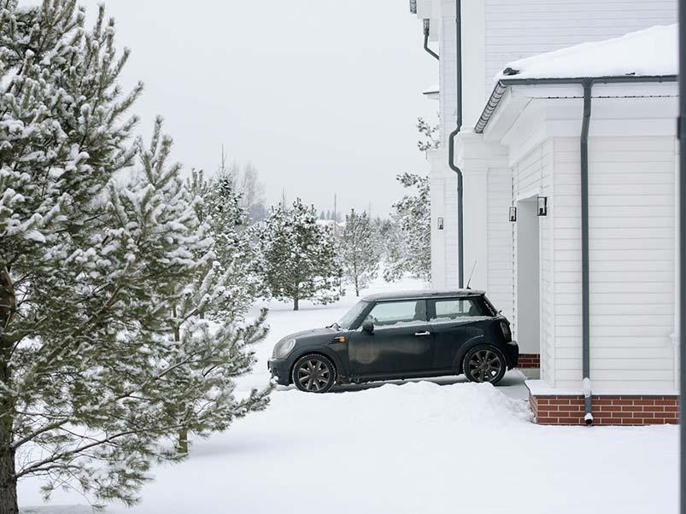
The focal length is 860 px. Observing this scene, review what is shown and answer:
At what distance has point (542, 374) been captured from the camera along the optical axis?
1057 centimetres

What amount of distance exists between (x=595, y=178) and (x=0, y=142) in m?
6.40

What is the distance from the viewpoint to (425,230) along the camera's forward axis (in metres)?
45.5

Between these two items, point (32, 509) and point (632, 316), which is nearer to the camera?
point (32, 509)

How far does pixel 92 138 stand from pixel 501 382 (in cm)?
853

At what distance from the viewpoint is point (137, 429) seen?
6415 mm

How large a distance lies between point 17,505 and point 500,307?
10235 millimetres

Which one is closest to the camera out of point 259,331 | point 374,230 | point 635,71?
point 259,331

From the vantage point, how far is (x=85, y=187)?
20.8 ft

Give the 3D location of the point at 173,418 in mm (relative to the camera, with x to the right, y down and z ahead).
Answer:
(-1253, 1199, 6420)

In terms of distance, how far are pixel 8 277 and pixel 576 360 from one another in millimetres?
6324

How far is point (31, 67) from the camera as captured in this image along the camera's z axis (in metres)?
6.25

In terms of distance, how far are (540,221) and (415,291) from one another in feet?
12.0

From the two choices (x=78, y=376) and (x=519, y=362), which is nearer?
(x=78, y=376)

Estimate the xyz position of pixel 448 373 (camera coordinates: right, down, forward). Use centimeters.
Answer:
(157, 174, 1291)

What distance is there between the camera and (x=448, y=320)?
13.0m

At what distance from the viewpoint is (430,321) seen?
13.0 metres

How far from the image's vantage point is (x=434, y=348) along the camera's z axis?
42.3 ft

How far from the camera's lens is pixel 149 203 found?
5732 mm

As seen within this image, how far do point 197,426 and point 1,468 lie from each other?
58.0 inches

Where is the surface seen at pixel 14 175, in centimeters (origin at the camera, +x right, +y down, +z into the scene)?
(-209, -52, 553)

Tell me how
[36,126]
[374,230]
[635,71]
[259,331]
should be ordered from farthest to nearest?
[374,230]
[635,71]
[259,331]
[36,126]
